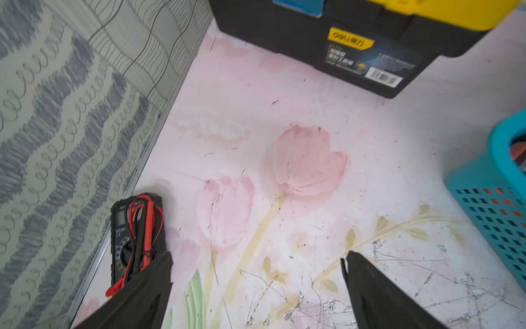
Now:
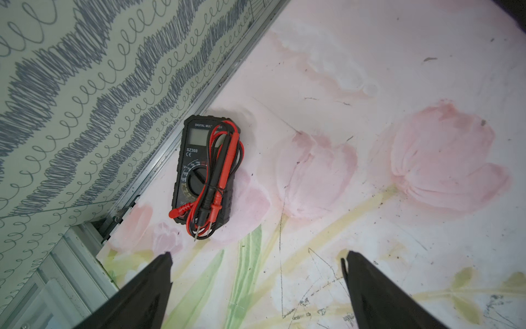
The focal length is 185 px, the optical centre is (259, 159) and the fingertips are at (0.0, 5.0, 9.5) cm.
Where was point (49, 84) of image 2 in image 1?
out of view
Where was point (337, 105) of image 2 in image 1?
[227, 151]
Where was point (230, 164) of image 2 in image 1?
[151, 228]
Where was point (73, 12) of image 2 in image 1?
out of view
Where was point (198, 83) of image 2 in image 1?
[125, 173]
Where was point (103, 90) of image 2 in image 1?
[28, 212]
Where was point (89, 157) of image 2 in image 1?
[24, 276]
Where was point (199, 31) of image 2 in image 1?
[111, 137]
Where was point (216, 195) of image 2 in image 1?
[143, 258]
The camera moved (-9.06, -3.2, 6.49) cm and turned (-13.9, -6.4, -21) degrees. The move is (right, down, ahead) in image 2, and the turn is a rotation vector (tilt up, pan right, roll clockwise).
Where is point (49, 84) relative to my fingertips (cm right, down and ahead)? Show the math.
Match in image 1: out of view, so can't triangulate
Estimated depth ~ 14.5 cm
Right of the camera ~ -16.5 cm
Down from the camera ~ -5.6 cm
From the fingertips = (right, down, depth) - fingertips = (-16.5, -5.6, 14.5) - (0.0, 5.0, 9.5) = (-16.5, -10.6, 5.0) cm
Would the fingertips close on that exact spot? no
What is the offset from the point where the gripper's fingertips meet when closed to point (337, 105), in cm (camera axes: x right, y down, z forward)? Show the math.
Match in image 1: (227, 151)
Lens distortion: small
Without the rotation = (227, 151) rotated by (13.9, 6.4, 21) degrees = (260, 98)
Shift in x = 260 - 337 = -77 px
Pixels from centre = 260 - 259 = 1 px
Depth = (focal length * move right - pixels from centre * move ahead) / shift = (185 * (-9.06) - 1 * 6.49) / (-77) = (-1676.1 - 6.49) / (-77) = -1682.59 / (-77) = 21.9 cm
Right of the camera ~ 9.3 cm
Down from the camera ~ -6.0 cm
From the fingertips = (right, down, depth) - fingertips = (9.3, -6.0, 21.9) - (0.0, 5.0, 9.5) = (9.3, -11.0, 12.4) cm
Would the fingertips close on that exact spot? no
